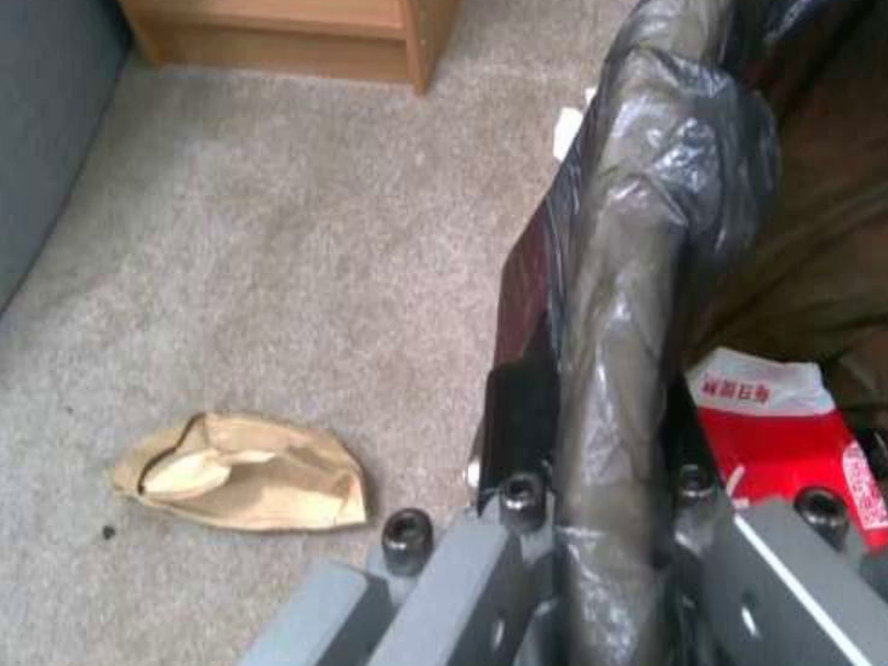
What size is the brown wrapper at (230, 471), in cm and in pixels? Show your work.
True size: about 22.4 cm
Edges: (114, 471), (365, 471)
Size in pixels = 365 - 114 = 251 px
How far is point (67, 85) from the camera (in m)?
0.701
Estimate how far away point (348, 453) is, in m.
0.522
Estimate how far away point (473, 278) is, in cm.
62.6
